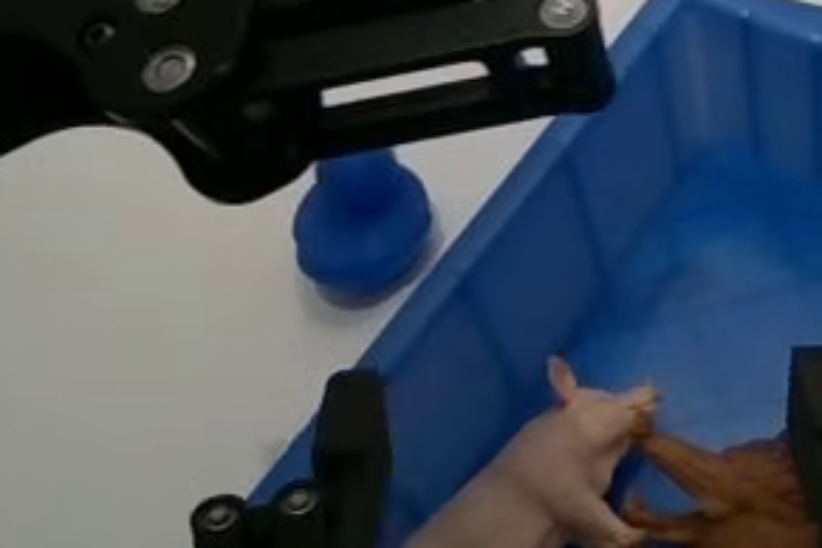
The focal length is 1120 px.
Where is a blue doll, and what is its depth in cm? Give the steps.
Pixel: (365, 227)
Edges: (295, 241), (432, 221)
Span in the image = √((432 − 295)² + (241 − 221)²) = 138 px
Physical span ≈ 4.5 cm
Distance = focal length × physical span ÷ span in the image = 1120 × 4.5 ÷ 138 = 36.5 cm
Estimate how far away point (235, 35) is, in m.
0.118
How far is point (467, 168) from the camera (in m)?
0.402
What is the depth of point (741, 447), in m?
0.294
